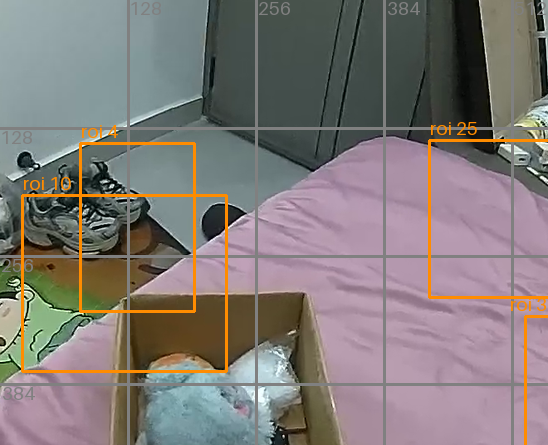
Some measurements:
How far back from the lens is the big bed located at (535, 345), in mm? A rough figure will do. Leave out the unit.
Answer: 580
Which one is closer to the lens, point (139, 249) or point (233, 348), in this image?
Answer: point (233, 348)
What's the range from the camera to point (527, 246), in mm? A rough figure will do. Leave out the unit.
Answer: 716
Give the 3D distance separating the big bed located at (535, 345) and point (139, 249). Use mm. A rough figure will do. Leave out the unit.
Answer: 989
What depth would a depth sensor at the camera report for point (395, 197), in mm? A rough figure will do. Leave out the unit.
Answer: 781
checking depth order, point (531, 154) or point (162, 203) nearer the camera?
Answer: point (531, 154)
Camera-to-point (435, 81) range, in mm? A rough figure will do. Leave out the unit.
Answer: 956
